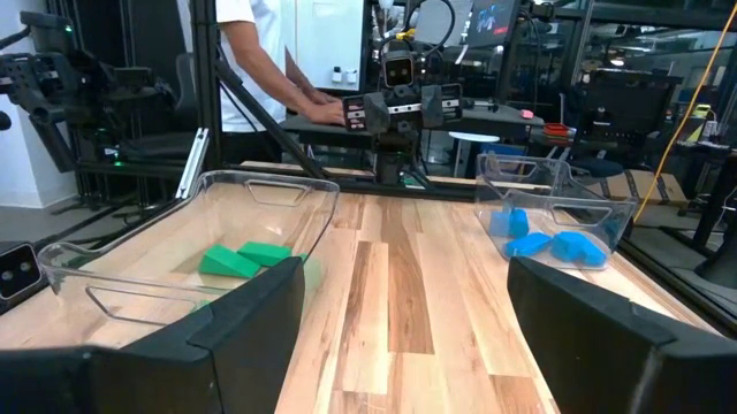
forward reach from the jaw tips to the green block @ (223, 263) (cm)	28.3
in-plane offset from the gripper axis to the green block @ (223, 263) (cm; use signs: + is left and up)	[18.6, -15.5]
